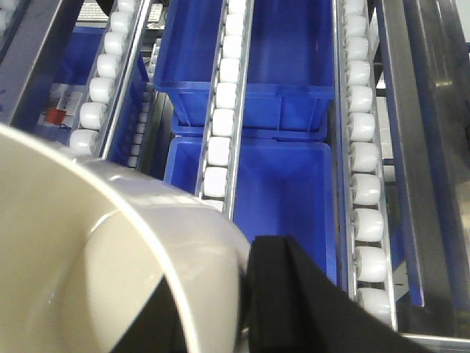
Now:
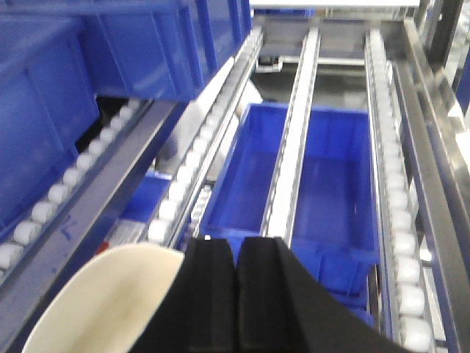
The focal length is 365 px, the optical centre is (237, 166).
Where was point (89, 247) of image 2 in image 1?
[27, 116]
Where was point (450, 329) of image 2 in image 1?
[398, 148]
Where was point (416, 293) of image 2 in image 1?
[368, 119]
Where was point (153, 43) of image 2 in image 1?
out of view
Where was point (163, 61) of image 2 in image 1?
out of view
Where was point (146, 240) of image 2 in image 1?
[88, 102]
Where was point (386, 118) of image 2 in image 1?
out of view
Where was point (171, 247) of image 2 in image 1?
[119, 106]
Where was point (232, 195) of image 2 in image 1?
[185, 44]
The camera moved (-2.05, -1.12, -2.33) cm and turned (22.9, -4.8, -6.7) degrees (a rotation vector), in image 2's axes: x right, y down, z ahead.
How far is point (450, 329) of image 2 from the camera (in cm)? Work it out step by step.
Match in image 1: (398, 148)
Lens distortion: small
With the camera's turn undone = (398, 148) rotated by (-22.9, 4.8, 6.7) degrees = (442, 326)
Disparity in x = 442 - 450 = -8 px, too small to triangulate
Depth by eye ~ 35.9 cm
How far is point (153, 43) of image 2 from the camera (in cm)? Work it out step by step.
Match in image 1: out of view, so can't triangulate
Depth by eye ~ 58.5 cm
